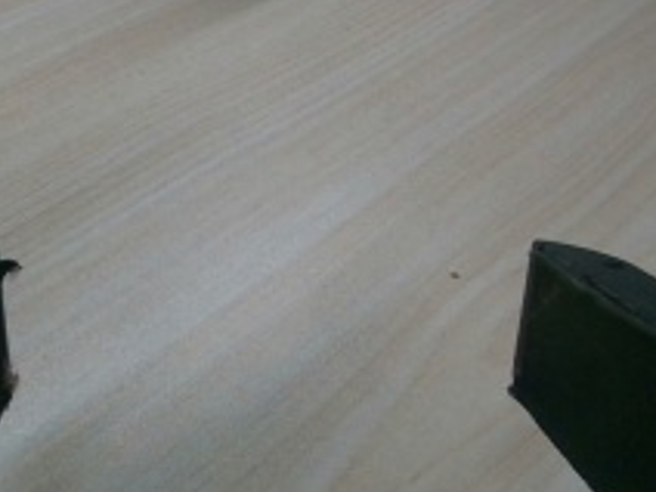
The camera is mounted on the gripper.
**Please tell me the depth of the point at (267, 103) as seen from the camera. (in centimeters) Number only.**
17.4

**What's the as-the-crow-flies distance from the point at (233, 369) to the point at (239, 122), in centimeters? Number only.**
6.6

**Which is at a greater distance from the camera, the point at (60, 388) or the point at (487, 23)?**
point at (487, 23)

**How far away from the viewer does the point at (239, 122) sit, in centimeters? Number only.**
16.9

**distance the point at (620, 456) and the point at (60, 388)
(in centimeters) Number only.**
9.2

